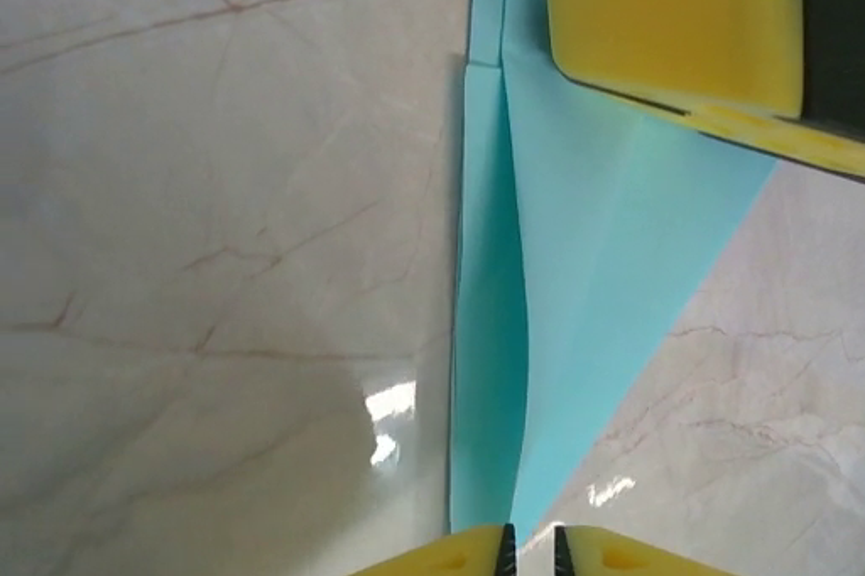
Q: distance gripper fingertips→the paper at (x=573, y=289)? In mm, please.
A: 49 mm
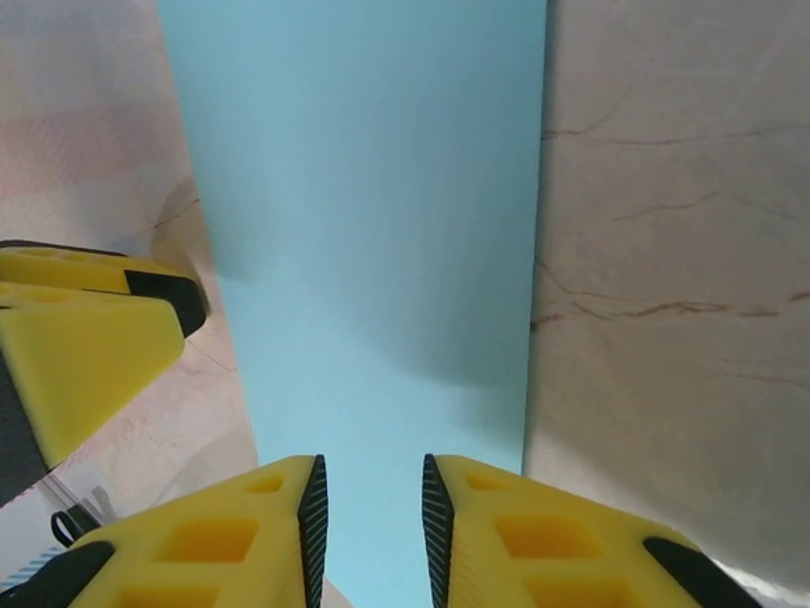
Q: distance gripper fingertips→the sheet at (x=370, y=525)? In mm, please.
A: 66 mm
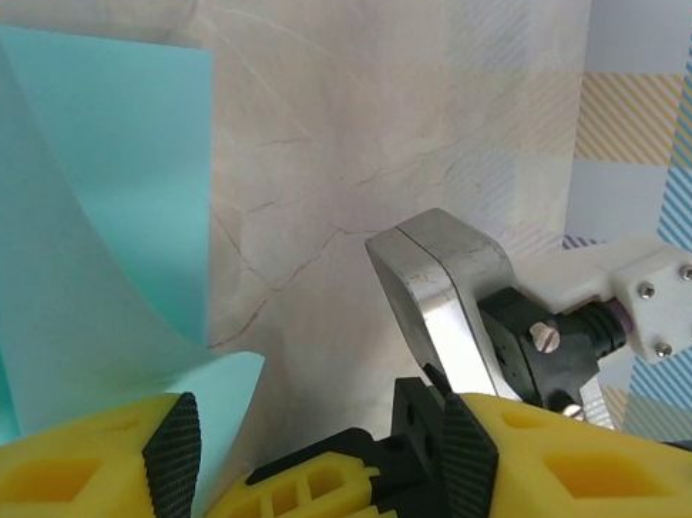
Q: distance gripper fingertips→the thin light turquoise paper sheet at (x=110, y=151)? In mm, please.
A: 65 mm
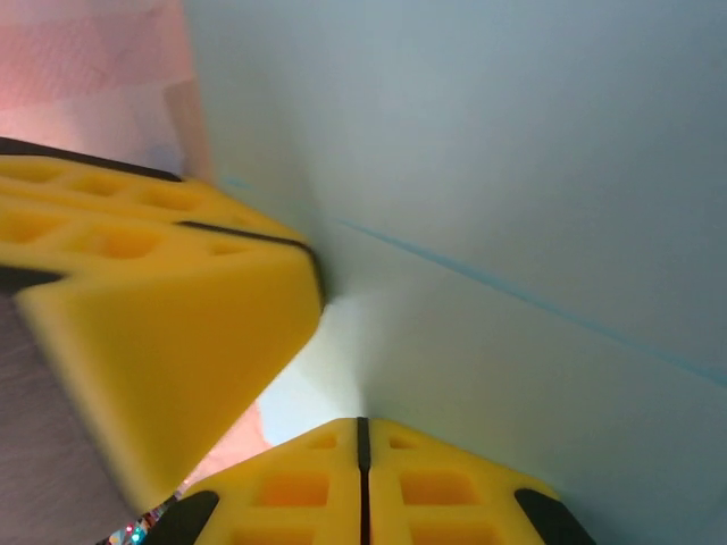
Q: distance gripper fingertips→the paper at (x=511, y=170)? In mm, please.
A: 66 mm
